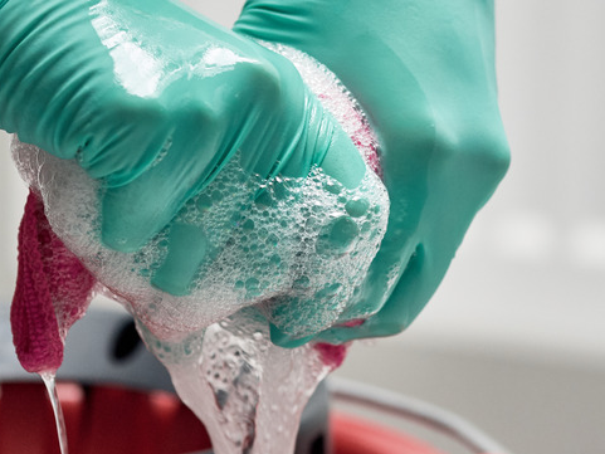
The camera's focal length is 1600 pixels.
- the pink cloth located at 76,286 distance from the surface at 229,69: 10.9 cm
- the pink cloth located at 76,286 z distance from camera: 56.9 cm
- distance camera to the surface at 257,238: 52.9 cm
- the surface at 150,253 / the surface at 146,145 distance: 4.7 cm
